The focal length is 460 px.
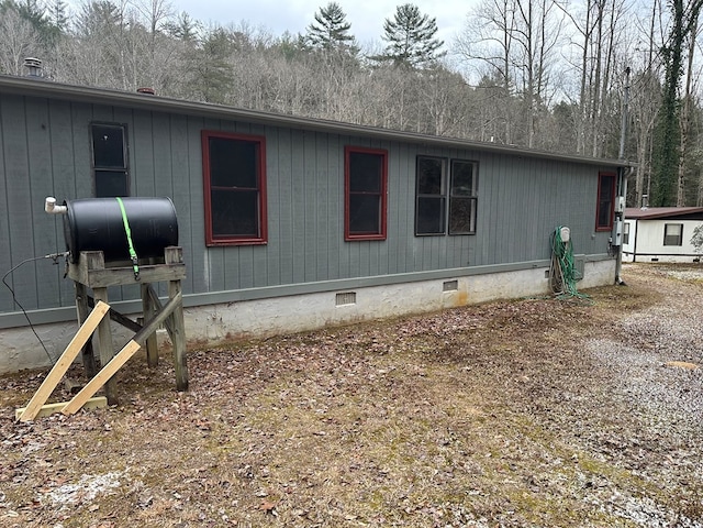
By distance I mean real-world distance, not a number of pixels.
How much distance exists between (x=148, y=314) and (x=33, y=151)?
174 centimetres

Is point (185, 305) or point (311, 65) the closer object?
point (185, 305)

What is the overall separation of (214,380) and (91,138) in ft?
8.26

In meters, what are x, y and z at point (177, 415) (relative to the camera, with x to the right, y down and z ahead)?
(-1.30, 1.13, 3.41)

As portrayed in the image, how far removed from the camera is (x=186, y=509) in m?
2.34

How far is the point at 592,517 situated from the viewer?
2342 mm

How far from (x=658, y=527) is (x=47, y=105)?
5326 mm

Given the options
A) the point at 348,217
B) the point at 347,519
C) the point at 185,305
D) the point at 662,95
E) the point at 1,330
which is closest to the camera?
the point at 347,519

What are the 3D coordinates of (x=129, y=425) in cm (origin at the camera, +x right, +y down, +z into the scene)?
(-157, 114, 322)

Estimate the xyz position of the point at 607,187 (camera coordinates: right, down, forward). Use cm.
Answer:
(536, -159, 953)

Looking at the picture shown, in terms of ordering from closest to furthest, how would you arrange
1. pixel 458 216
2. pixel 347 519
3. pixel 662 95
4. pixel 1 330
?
pixel 347 519 < pixel 1 330 < pixel 458 216 < pixel 662 95

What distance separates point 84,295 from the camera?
3.71 m

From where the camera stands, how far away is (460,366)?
4715mm

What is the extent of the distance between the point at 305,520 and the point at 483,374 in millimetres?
2691

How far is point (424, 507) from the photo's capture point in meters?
2.40

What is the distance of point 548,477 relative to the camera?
2689 millimetres

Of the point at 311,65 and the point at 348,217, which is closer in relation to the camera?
the point at 348,217

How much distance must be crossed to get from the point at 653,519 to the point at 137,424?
10.5ft

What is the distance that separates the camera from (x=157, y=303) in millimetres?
3939

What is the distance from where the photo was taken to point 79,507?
91.7 inches

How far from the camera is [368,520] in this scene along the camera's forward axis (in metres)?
2.29

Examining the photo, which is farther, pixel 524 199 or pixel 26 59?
pixel 524 199

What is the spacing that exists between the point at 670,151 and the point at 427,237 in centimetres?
1878
